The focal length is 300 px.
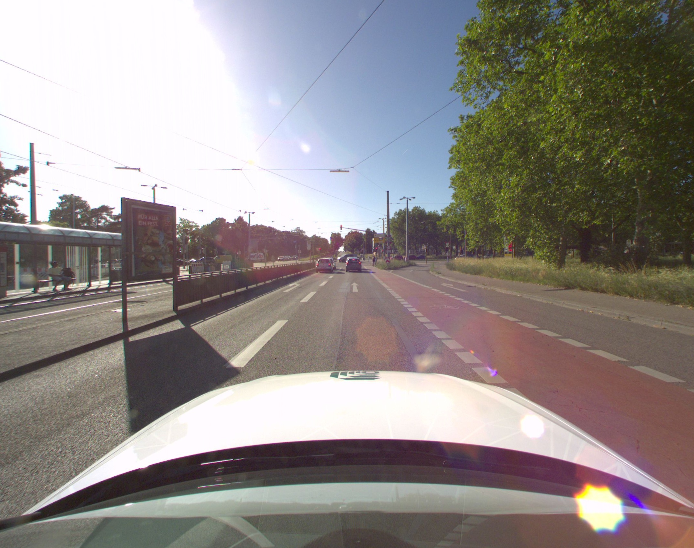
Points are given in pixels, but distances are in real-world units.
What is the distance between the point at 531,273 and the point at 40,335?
19.1m

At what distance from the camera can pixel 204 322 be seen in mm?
7398

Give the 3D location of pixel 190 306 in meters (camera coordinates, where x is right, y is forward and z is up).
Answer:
(-4.79, 9.33, -0.96)

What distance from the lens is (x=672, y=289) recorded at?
8241mm

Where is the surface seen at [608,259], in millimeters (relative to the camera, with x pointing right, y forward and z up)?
(12183, 13803, 682)

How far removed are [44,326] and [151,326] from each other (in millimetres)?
2026

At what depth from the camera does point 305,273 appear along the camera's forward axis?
2881cm

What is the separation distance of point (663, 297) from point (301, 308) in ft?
34.3

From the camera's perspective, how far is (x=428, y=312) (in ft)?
27.7

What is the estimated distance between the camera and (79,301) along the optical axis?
453 inches

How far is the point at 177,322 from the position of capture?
750 cm

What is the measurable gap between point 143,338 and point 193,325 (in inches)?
46.5

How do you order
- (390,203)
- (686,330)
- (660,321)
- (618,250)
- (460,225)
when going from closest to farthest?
1. (686,330)
2. (660,321)
3. (618,250)
4. (390,203)
5. (460,225)

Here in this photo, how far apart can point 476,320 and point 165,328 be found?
23.6 feet

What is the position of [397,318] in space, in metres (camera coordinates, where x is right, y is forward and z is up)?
(1.28, 7.66, -1.10)

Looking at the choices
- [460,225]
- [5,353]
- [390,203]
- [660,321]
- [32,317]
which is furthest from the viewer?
[460,225]

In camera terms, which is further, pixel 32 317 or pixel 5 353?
pixel 32 317

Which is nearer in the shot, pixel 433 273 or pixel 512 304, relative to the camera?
pixel 512 304

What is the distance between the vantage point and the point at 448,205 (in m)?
45.6

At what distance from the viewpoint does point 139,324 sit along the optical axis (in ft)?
22.5

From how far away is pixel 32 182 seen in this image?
74.9 feet

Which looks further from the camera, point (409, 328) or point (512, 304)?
point (512, 304)

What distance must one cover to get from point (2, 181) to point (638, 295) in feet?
136
